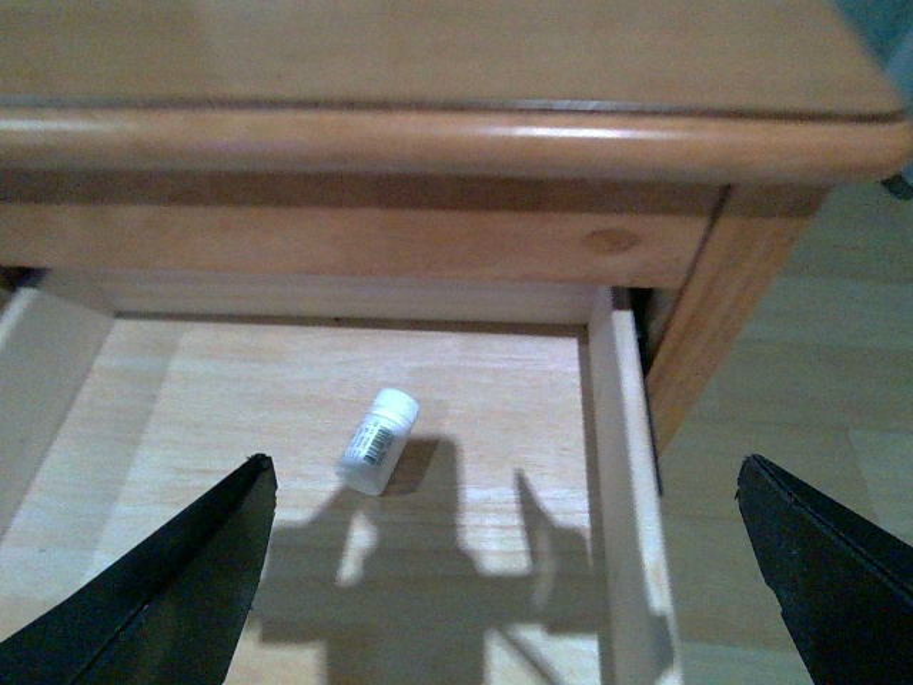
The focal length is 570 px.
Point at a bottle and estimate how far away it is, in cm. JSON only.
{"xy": [365, 464], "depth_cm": 30.6}
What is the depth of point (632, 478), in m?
0.26
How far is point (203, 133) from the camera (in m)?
0.20
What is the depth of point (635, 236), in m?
0.24
